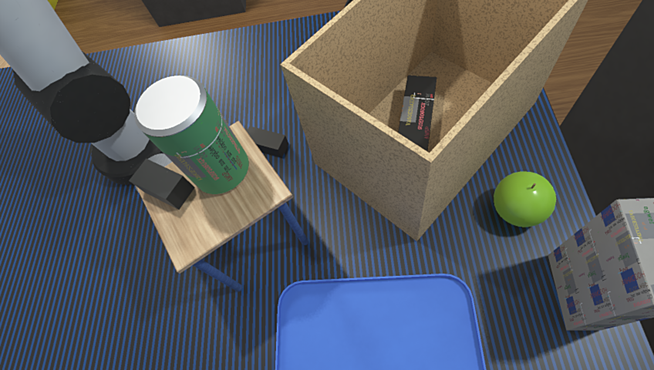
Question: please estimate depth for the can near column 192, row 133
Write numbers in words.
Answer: thirty-three centimetres

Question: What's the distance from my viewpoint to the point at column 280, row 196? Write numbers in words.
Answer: forty-two centimetres

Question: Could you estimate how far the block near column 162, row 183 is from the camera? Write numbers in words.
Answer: forty-one centimetres

